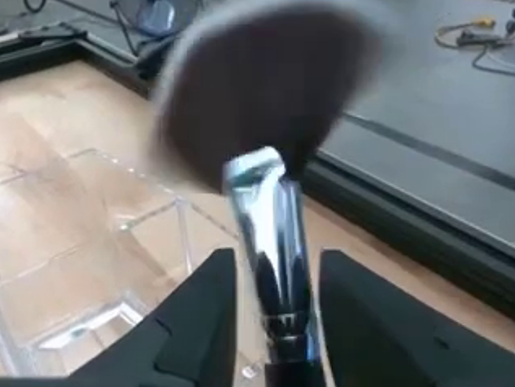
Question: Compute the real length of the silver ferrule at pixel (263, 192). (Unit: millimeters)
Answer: about 40 mm

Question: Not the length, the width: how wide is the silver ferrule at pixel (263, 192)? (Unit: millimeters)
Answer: about 11 mm

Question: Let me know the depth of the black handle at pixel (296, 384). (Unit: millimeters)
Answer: about 95 mm

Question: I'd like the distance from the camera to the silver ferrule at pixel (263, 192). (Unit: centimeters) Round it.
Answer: about 10 cm

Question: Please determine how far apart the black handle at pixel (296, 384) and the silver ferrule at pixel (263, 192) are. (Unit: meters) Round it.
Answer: about 0.04 m

